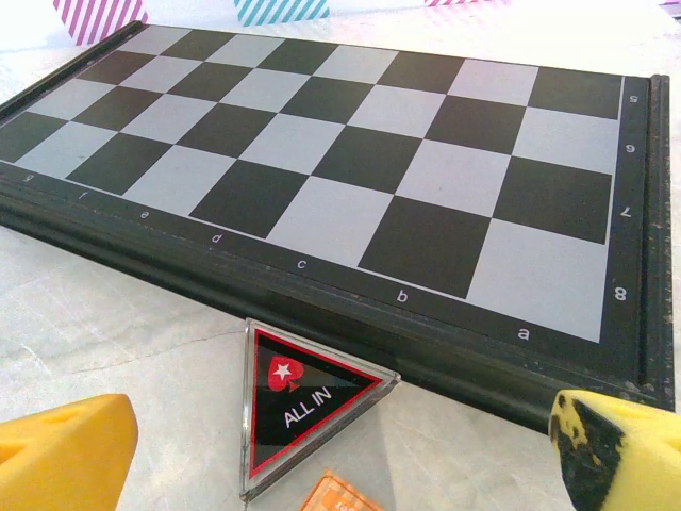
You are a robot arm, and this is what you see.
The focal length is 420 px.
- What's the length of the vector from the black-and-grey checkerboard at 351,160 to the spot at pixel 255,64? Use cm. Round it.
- I'd say 12 cm.
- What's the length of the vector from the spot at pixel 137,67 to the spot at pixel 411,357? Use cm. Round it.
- I'd say 26 cm.
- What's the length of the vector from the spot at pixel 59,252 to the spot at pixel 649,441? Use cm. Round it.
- I'd say 27 cm.
